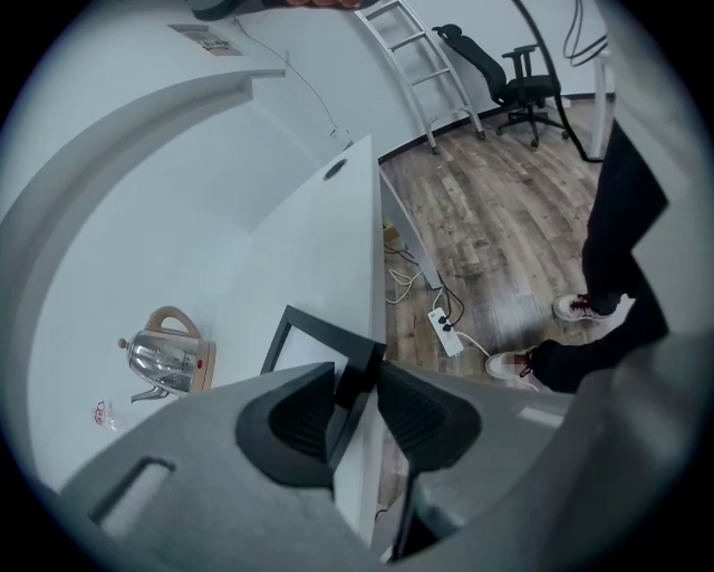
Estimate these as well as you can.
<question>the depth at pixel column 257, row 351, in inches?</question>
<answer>Maybe 7.6 inches.</answer>
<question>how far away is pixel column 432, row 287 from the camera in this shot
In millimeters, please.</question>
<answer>Roughly 838 millimeters.</answer>
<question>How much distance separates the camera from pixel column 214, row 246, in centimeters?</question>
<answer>49.4 centimeters.</answer>
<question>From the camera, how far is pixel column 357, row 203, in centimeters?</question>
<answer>Around 20.6 centimeters.</answer>
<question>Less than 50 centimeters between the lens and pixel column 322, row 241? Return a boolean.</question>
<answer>True</answer>
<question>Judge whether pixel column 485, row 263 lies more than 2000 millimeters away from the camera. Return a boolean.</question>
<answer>False</answer>
